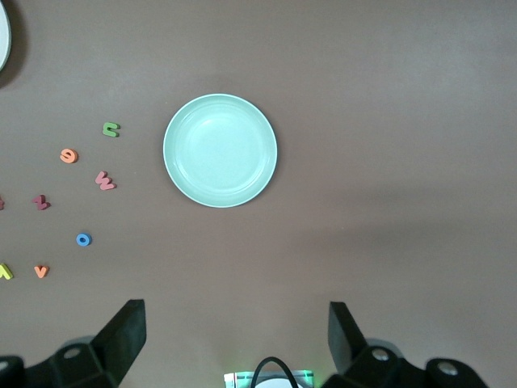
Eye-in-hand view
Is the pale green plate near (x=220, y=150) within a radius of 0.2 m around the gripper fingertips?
No
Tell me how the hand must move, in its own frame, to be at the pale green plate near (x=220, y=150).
Left by 0.058 m, up by 0.093 m, forward by 0.416 m
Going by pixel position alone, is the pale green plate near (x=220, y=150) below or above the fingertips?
Above
